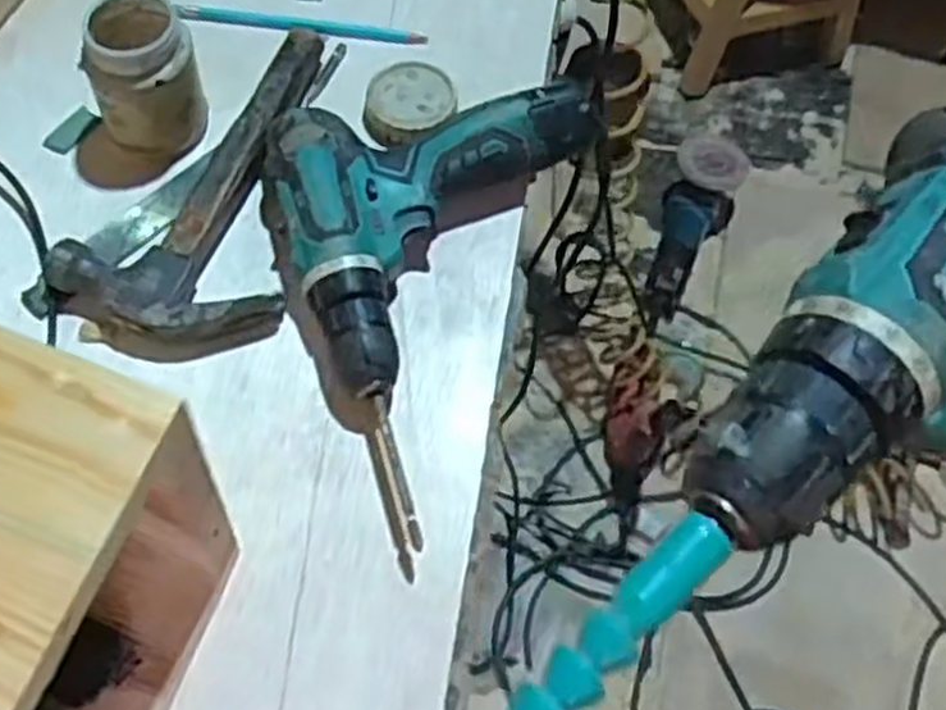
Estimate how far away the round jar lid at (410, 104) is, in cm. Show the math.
Opposite edges: (363, 105), (458, 105)
Real size: about 6.3 cm
Size in the image = 458 - 363 = 95 px
Focal length: about 960 px
Distance from the camera = focal length * real size / size in the image = 960 * 6.3 / 95 = 63.7 cm
